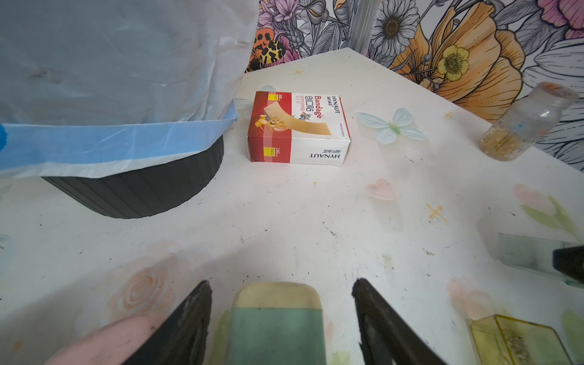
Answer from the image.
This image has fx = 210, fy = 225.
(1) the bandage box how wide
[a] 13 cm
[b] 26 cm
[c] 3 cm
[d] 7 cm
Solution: a
